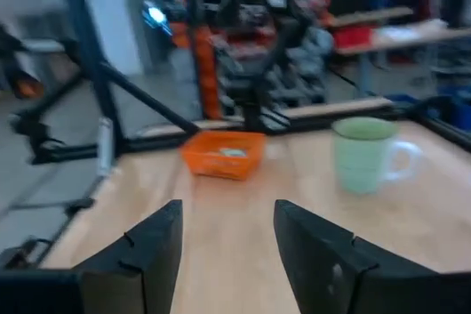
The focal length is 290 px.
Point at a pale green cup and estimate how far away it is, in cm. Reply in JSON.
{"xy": [367, 145], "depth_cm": 40.3}
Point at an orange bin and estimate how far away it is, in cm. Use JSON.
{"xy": [217, 147], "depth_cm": 65.7}
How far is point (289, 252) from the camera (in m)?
0.092
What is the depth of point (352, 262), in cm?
6.1
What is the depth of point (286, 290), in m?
0.328
